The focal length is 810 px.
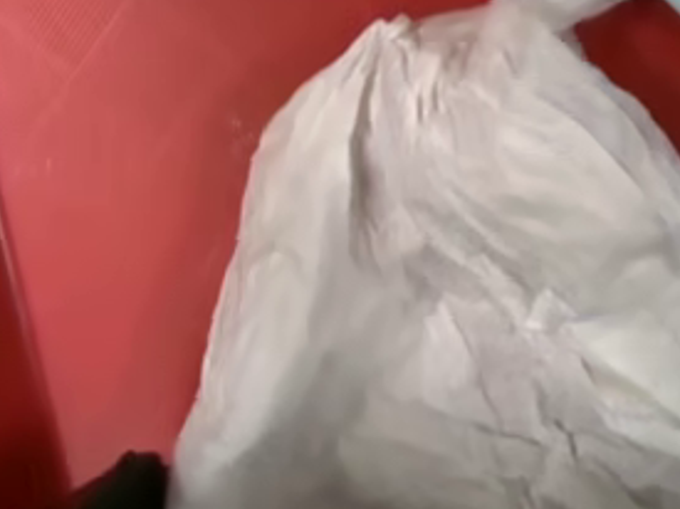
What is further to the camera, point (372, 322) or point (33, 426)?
point (33, 426)

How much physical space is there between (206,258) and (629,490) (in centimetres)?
5.6

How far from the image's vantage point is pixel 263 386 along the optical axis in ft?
0.291

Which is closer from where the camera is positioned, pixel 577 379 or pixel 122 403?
pixel 577 379

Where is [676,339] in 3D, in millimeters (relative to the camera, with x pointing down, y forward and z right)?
(9, 83, 36)

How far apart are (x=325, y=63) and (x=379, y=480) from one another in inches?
1.88

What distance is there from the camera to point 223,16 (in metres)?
0.096

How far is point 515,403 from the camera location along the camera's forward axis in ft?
0.282

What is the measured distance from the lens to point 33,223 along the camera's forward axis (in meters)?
0.104

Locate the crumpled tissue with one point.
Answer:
(456, 386)

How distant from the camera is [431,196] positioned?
0.285ft

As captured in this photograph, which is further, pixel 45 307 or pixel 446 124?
pixel 45 307

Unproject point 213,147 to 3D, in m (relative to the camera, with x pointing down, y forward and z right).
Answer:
(-0.013, 0.099, -0.014)

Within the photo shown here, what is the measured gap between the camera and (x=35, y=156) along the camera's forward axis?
0.103 meters

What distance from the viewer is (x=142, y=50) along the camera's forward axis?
0.321ft

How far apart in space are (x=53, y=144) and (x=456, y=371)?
0.179 feet

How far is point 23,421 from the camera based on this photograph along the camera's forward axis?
0.108m
